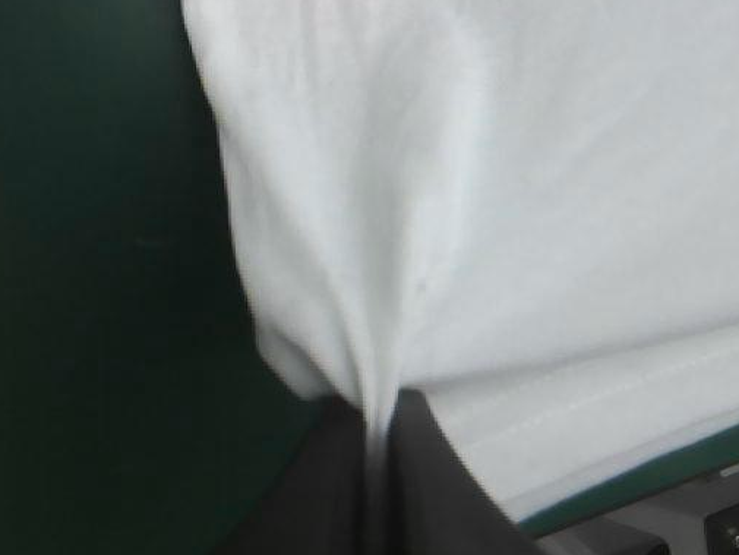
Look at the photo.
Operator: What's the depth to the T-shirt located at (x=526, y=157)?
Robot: 18.6 cm
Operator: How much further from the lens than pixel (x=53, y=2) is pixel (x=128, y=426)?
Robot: 2.9 cm
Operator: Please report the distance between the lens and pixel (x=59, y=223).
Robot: 17.4 cm
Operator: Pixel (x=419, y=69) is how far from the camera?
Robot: 17.1 cm
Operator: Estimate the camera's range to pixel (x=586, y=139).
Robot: 19.0 cm
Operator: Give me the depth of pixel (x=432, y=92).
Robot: 17.2 cm
